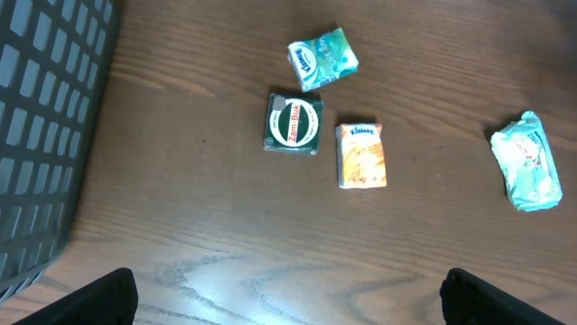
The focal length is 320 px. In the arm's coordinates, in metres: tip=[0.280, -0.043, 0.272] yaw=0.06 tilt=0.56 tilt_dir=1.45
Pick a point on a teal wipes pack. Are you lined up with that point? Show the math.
Teal wipes pack: pixel (521, 147)
Going straight down, the gripper lands at: (258, 226)
Error right in the image ≈ 0.313 m
Error up in the image ≈ 0.097 m
Image right, in the arm's axes = (cos(yaw), sin(yaw)) = (cos(0.06), sin(0.06)) = (0.998, 0.060)
Image up, in the arm's axes = (-sin(yaw), cos(yaw)) = (-0.060, 0.998)
Move = error right × image right + error up × image up = 0.313 × (0.998, 0.060) + 0.097 × (-0.060, 0.998) = (0.307, 0.116) m
Target = tip + move = (0.280, -0.043) + (0.307, 0.116) = (0.587, 0.073) m
Distance to move = √(0.307² + 0.116²) = 0.328 m
Lined up (within 0.02 m)? 0.328 ≥ 0.02, so no
